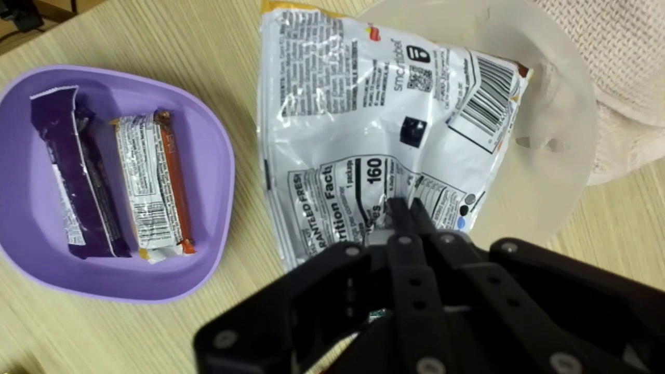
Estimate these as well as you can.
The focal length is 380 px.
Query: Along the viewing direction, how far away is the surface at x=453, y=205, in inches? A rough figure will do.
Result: Roughly 7 in.
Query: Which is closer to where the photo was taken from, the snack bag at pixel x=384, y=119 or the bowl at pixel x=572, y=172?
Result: The snack bag sits closer.
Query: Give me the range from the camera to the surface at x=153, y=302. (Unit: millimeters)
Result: It's about 317 mm away.
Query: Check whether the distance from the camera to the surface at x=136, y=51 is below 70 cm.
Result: Yes
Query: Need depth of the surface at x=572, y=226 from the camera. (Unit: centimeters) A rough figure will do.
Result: Depth: 36 cm.
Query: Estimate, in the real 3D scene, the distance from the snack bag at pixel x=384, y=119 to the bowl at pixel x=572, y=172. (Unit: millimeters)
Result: The distance is about 192 mm.
